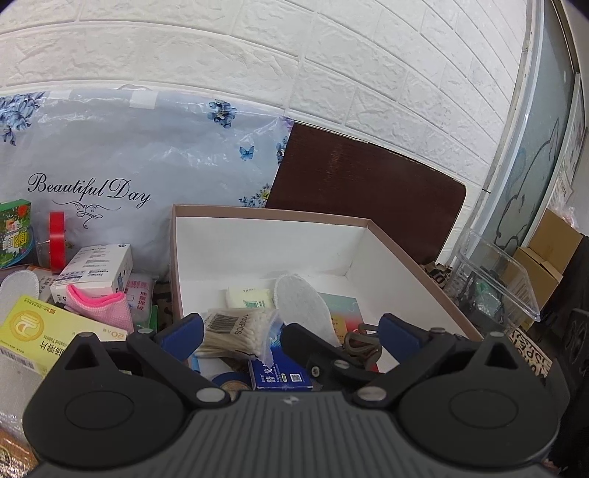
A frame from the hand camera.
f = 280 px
Quick sanity check: the colourful card at pixel [344, 313] more than 20 cm out from the camera? Yes or no?
yes

Quick sanity check: the blue carton at pixel [280, 373] more than 10 cm out from the camera? Yes or no?
yes

Quick sanity check: the pink-rimmed cardboard box at pixel [258, 211] more than 70 cm out from the camera? Yes or no?
no

Quick sanity check: the dark brown board at pixel [368, 184] more than 70 cm out from the camera? Yes or no?
no

Quick sanity check: the flowered plastic bag at pixel [110, 166] more than 10 cm out from the camera? Yes or no?
yes

Quick sanity check: the pale yellow packet at pixel [250, 298] more than 60 cm out from the camera? Yes or no?
no

